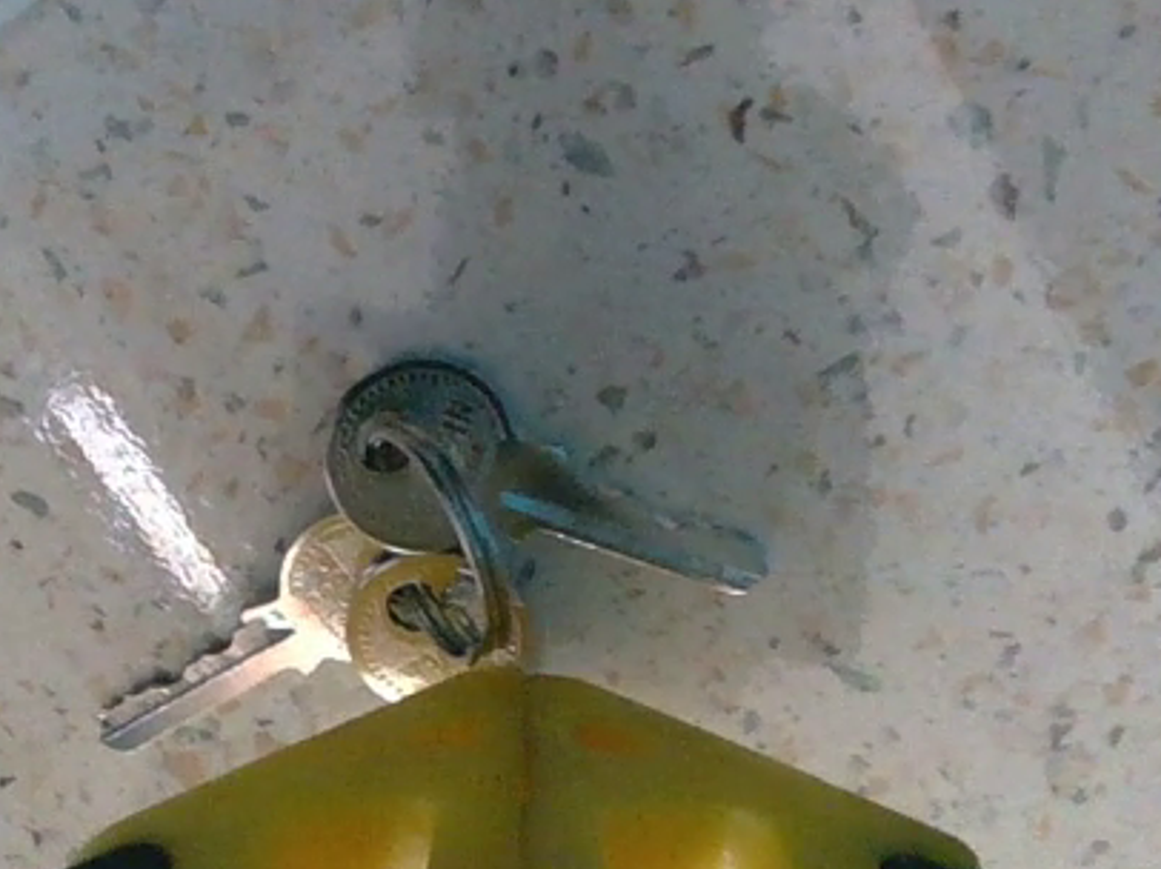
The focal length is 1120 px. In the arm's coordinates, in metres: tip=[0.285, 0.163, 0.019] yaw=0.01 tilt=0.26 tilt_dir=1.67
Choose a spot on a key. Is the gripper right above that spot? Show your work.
Key: at (293, 630)
Spot straight below the gripper: (524, 676)
Offset right in the picture ≈ -0.022 m
Offset up in the picture ≈ 0.004 m
Picture right, in the arm's axes = (cos(yaw), sin(yaw)) = (cos(0.01), sin(0.01)) = (1.000, 0.010)
Picture up, in the arm's axes = (-sin(yaw), cos(yaw)) = (-0.010, 1.000)
Move = offset right * picture right + offset up * picture up = -0.022 * (1.000, 0.010) + 0.004 * (-0.010, 1.000) = (-0.022, 0.004) m
New position = tip + move = (0.285, 0.163) + (-0.022, 0.004) = (0.263, 0.167) m
Length of the move = sqrt((-0.022)^2 + 0.004^2) = 0.022 m
Lined up (within 0.02 m)? 0.022 >= 0.02, so no
